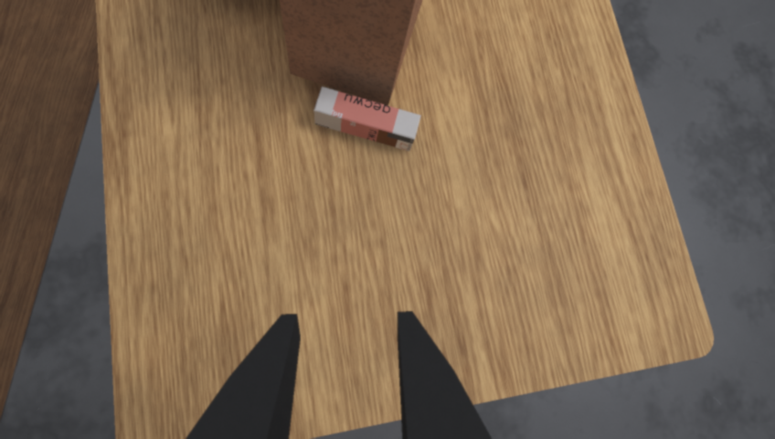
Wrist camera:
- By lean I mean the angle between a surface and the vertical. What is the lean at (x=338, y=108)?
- 90°
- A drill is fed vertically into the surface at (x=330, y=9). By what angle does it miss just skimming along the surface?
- 0°
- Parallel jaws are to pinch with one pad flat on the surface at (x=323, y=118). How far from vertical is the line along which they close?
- 90°
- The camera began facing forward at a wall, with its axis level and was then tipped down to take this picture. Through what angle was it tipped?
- 75°
